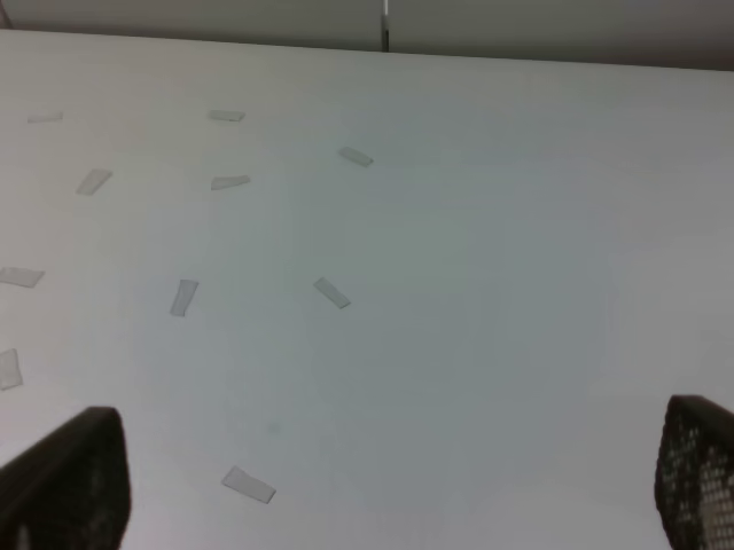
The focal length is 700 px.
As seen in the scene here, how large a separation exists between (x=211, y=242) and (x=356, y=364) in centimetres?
15.6

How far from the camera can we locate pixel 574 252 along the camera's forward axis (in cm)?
49.6

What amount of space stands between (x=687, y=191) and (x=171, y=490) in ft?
1.39

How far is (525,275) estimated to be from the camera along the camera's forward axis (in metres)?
0.48

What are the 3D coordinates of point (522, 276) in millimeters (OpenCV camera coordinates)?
(105, 1, 481)

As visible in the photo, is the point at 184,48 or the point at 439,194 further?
the point at 184,48

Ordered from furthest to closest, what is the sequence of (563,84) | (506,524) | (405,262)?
1. (563,84)
2. (405,262)
3. (506,524)

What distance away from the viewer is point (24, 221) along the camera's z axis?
526mm

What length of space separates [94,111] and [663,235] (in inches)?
19.21

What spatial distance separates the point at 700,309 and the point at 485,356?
14.6 cm

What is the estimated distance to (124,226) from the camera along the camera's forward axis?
1.716 feet

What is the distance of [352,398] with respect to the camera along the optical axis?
16.19 inches

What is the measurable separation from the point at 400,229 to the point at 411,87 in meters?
0.19

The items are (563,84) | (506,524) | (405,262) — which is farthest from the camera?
(563,84)

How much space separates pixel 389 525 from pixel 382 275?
0.18 m

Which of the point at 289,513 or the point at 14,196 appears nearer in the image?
the point at 289,513

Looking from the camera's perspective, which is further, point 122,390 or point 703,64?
point 703,64

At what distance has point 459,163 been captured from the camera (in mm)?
570

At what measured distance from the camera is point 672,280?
47.5 cm

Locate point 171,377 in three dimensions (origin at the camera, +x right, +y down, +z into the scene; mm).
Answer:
(-120, 62, 425)

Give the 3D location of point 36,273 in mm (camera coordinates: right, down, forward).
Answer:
(-229, -1, 483)

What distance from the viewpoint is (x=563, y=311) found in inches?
18.05

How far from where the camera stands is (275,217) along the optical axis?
1.735 ft
